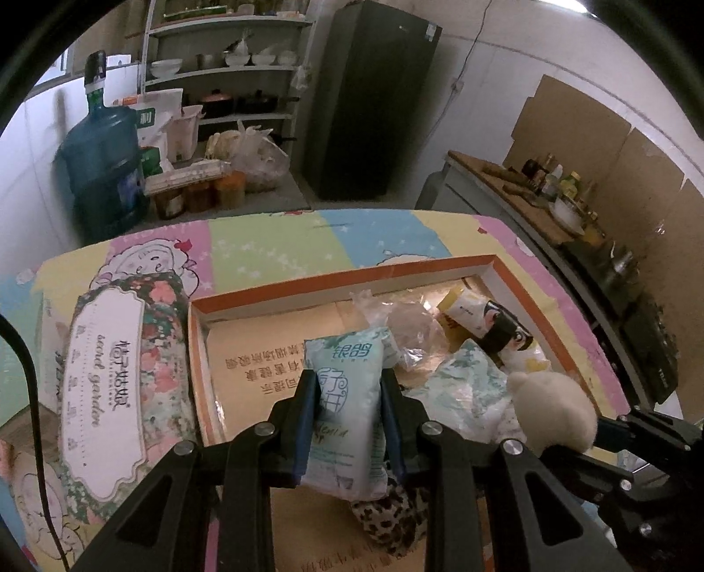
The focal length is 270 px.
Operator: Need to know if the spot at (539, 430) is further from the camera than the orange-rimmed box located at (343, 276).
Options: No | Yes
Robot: No
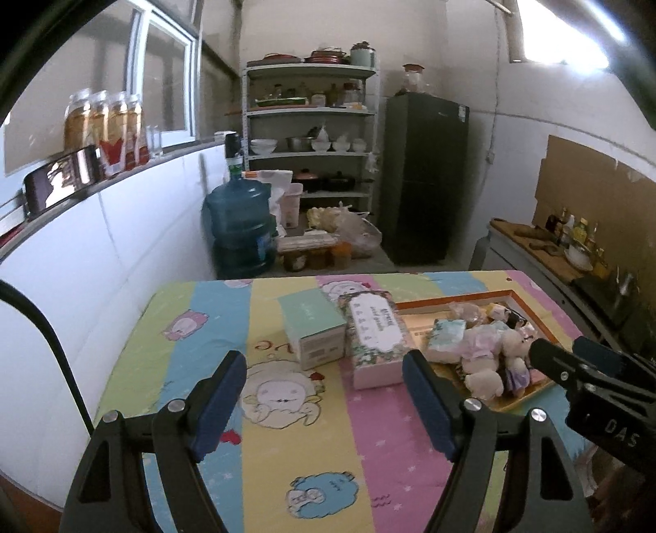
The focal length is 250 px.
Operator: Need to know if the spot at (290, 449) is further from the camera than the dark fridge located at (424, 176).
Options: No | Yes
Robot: No
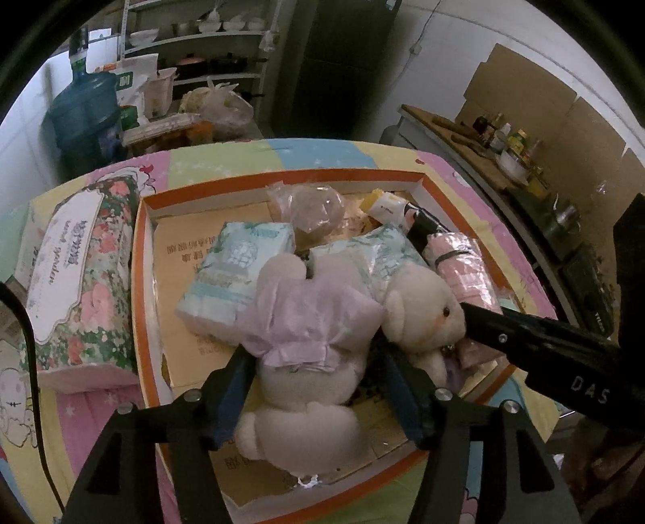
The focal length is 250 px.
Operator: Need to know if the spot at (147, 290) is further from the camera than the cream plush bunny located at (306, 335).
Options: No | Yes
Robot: Yes
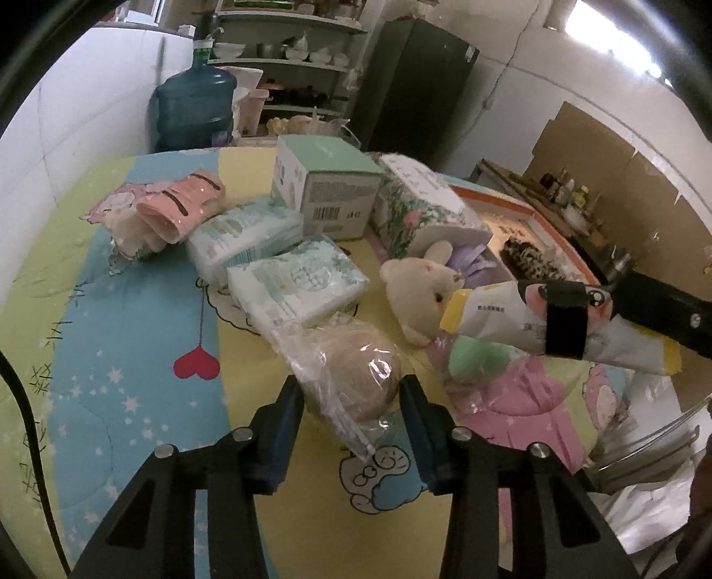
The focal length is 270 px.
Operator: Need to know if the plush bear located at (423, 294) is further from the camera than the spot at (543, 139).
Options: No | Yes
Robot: No
